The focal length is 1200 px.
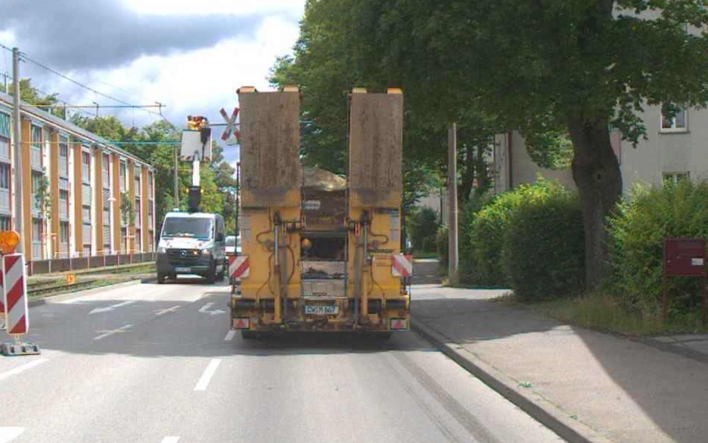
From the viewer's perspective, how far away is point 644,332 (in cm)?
1660

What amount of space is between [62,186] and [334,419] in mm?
68840

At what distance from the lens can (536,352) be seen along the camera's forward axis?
15253mm

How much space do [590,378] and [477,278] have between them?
22.0 meters

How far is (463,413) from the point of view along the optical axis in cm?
1077

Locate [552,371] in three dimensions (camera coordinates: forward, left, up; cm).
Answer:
(1317, -216, -156)

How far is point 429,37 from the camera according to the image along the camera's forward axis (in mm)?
20114

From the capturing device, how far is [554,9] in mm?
19465

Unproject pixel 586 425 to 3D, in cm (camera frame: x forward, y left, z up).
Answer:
(952, -182, -153)

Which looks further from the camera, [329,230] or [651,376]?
[329,230]

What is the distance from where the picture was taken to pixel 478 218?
34828 millimetres

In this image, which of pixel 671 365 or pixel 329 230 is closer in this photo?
pixel 671 365

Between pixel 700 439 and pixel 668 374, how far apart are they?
388cm

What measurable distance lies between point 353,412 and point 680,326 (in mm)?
7229

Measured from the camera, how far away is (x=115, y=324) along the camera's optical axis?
71.0ft

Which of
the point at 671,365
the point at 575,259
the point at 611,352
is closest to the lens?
the point at 671,365

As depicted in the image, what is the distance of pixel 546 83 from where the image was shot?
847 inches

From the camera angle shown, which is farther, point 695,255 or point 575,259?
point 575,259

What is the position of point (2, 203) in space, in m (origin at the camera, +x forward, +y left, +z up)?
(63.76, 18.78, 0.89)

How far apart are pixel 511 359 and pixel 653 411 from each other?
4542mm

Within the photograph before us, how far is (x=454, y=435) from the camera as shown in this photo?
9.72 meters

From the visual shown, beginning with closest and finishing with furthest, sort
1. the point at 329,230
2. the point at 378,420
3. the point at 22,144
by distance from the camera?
the point at 378,420 → the point at 329,230 → the point at 22,144

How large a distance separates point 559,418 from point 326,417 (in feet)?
6.56
